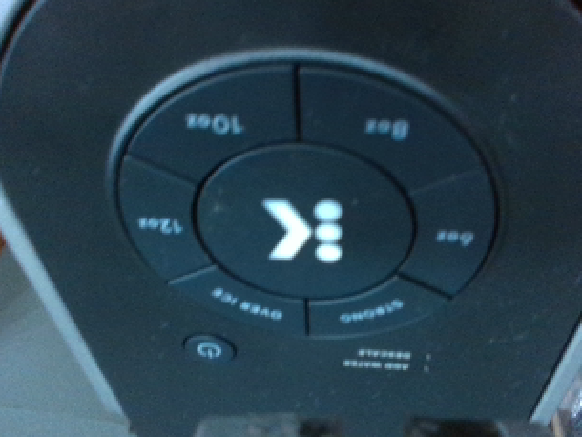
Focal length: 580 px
The camera is separated from the surface at (29,102) by 9 cm.
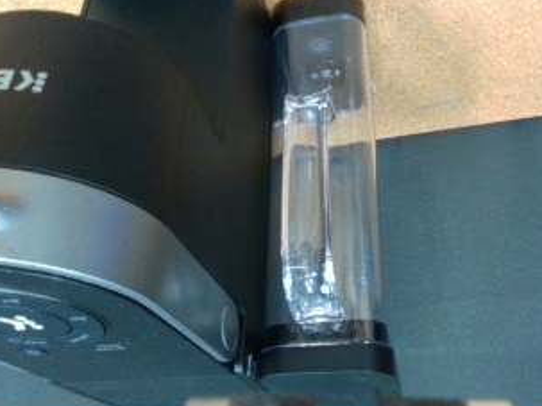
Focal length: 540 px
The camera is separated from the surface at (247,346) by 30 cm.
